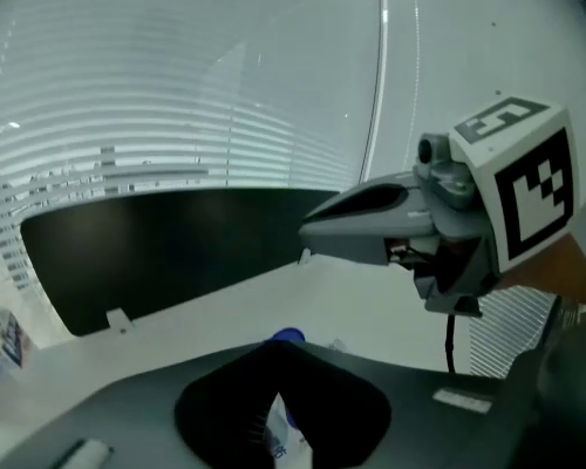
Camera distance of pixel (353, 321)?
38.0 centimeters

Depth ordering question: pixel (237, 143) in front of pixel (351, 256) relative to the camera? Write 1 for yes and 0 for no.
0

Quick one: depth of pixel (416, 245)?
9.0 centimeters

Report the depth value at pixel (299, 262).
58.0 centimeters

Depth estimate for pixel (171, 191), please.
24.5 centimeters

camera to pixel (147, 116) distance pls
19.5 centimeters

